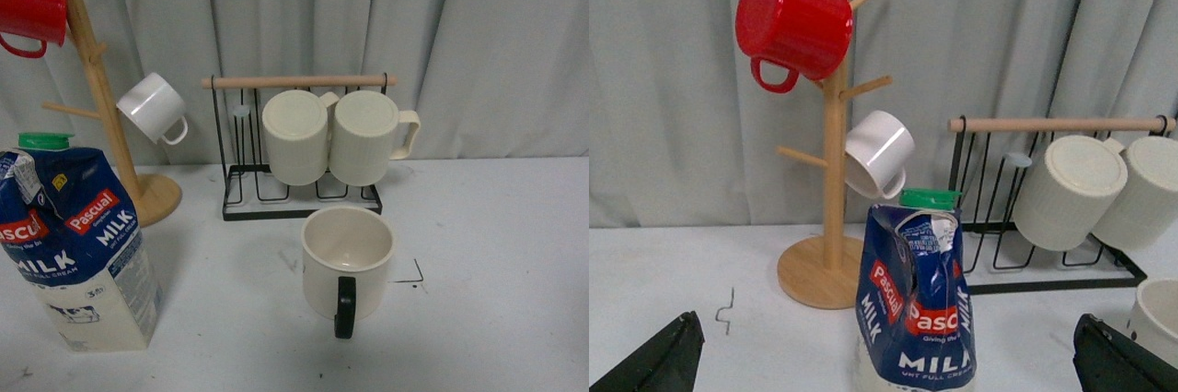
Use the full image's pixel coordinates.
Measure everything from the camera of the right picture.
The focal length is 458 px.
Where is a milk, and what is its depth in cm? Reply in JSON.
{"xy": [917, 339], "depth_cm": 23.5}
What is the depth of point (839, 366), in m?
0.41
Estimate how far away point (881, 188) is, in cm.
46.9
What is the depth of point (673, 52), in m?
0.46
